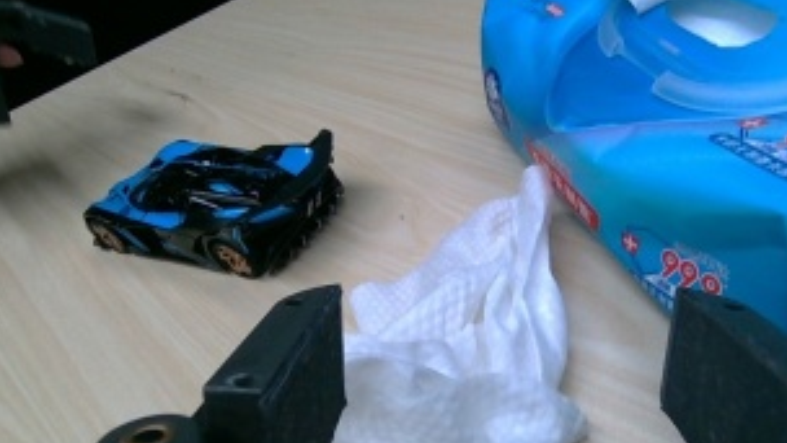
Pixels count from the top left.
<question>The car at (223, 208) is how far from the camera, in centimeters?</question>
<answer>It's about 24.1 centimeters away.</answer>
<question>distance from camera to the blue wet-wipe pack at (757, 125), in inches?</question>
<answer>It's roughly 5.9 inches from the lens.</answer>
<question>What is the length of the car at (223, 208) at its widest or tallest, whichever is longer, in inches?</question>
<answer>It's about 4.9 inches long.</answer>
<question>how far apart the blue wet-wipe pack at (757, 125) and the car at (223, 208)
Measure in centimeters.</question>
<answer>Around 20.1 centimeters.</answer>
